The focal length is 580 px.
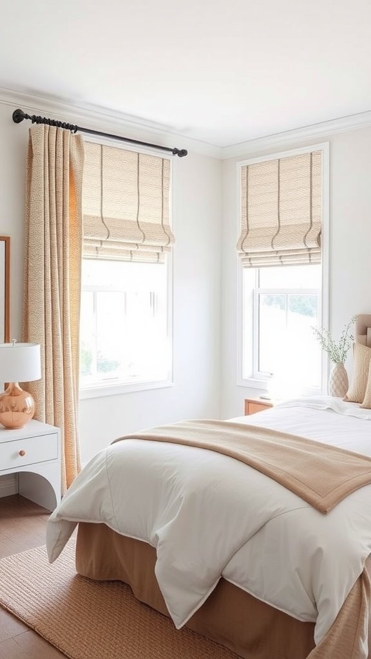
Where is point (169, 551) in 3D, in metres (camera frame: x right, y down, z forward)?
(-0.06, 0.83, 2.18)

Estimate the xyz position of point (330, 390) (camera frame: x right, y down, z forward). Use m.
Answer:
(1.04, 0.44, 4.18)

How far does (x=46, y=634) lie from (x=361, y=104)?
3.66 m

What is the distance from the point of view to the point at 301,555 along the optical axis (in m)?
1.90

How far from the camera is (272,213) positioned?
4789 millimetres

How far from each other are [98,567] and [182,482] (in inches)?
28.8

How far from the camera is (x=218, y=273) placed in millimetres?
5242

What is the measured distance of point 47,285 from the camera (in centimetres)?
379

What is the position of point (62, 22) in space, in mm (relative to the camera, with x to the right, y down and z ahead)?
(-594, -1479, 2816)

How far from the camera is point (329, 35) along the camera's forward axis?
292cm

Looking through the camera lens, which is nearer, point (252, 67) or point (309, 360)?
point (252, 67)

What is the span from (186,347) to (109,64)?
2.41m

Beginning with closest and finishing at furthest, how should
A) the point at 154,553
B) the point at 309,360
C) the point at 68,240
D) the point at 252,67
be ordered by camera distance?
the point at 154,553
the point at 252,67
the point at 68,240
the point at 309,360

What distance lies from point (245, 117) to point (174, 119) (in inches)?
20.5

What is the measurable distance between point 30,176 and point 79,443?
6.03 feet

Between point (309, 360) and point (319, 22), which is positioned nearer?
point (319, 22)

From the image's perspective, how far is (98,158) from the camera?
167 inches

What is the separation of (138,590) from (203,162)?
3.63 metres

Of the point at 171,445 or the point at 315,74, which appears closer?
the point at 171,445

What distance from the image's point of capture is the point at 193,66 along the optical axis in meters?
3.32

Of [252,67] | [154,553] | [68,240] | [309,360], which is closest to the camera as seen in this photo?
[154,553]

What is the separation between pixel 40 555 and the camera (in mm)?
3033

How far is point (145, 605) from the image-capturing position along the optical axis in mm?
2520
